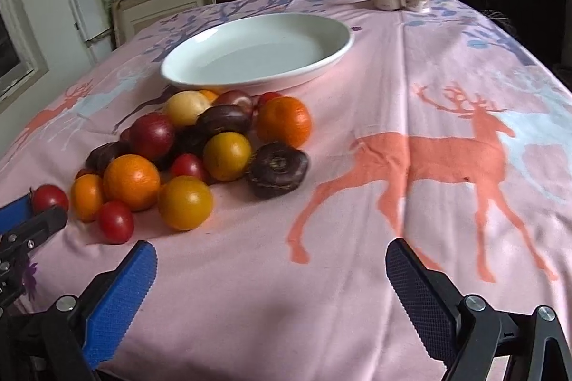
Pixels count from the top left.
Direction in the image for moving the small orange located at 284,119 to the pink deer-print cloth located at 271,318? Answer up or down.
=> down
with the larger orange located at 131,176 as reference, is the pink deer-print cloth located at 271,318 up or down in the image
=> down
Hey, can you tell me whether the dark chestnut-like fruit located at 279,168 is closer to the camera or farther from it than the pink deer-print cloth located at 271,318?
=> farther
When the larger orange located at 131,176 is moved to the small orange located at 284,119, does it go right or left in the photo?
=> right
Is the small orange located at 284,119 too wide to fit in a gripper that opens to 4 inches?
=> no
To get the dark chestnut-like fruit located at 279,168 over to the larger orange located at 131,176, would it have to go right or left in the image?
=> left
